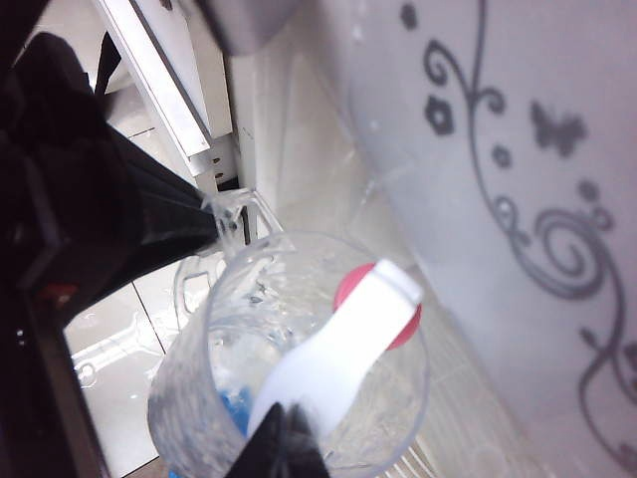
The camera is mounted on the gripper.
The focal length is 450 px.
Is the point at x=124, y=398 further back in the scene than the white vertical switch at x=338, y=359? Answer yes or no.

yes

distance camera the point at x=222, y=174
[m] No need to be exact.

I'd say 0.47 meters.

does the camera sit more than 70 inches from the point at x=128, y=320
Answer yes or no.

no

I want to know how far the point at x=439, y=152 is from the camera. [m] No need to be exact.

It's roughly 0.07 meters from the lens.

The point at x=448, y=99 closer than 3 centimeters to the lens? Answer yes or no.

no

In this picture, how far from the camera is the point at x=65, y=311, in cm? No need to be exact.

Close to 10 centimeters.

